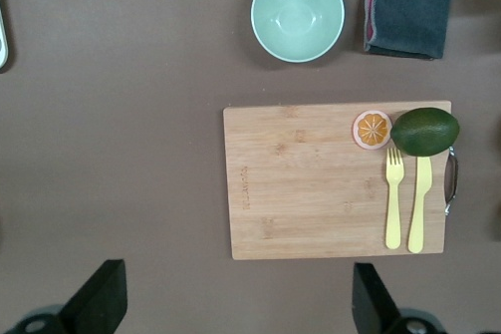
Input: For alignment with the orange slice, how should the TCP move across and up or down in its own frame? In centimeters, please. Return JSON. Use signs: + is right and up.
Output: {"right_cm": 16.4, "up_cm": 2.3}
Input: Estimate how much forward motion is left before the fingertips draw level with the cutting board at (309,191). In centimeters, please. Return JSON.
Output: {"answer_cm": 40.6}
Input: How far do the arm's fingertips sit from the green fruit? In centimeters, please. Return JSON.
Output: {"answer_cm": 40.1}
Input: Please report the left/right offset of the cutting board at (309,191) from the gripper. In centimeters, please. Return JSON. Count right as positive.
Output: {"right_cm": 7.6}
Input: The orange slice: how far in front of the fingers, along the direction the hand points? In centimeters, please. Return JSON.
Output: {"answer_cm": 39.2}
